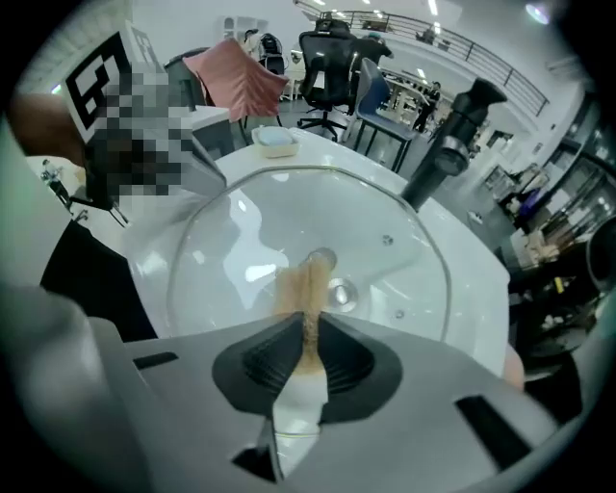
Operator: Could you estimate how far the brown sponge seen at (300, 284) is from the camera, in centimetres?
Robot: Depth: 12.2 cm.
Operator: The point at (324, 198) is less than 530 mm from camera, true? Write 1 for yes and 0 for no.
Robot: 1
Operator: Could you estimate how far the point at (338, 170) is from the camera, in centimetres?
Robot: About 22.2 cm.
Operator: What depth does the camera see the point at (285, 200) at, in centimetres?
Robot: About 20.9 cm.
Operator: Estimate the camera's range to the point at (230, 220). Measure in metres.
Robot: I'd say 0.171 m.
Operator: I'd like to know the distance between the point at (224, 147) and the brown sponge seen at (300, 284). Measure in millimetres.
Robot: Looks like 703 mm.
